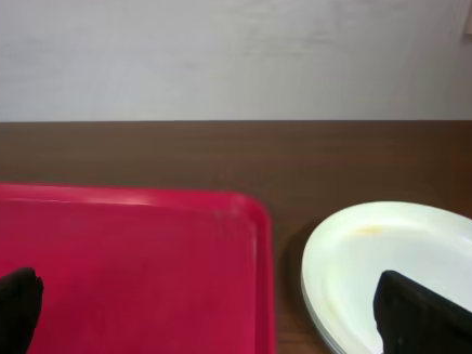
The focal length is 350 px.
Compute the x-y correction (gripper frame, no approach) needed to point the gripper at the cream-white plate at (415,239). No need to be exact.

196 mm to the right, 135 mm down

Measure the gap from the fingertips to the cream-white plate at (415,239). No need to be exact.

Around 308 mm

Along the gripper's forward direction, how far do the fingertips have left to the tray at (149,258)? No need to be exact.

Around 194 mm

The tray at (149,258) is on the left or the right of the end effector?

Left

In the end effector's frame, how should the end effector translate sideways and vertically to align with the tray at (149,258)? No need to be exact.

55 mm to the left, 156 mm down

